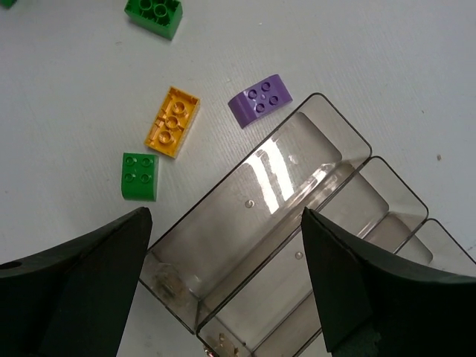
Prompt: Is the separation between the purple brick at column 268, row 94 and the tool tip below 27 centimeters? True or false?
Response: True.

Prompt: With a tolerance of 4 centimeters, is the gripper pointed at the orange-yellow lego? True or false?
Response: False.

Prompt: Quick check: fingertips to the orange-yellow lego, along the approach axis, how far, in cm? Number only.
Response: 16.6

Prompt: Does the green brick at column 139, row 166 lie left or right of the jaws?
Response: left

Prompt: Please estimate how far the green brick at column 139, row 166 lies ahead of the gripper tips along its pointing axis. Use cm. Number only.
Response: 11.1

